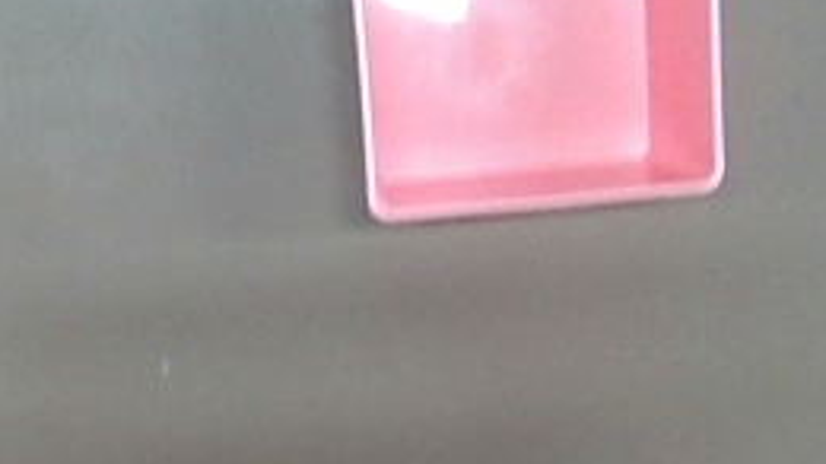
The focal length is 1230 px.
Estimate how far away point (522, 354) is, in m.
0.581
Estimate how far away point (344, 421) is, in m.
0.588
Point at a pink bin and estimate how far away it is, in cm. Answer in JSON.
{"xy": [541, 61], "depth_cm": 55.2}
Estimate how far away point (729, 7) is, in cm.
54.9
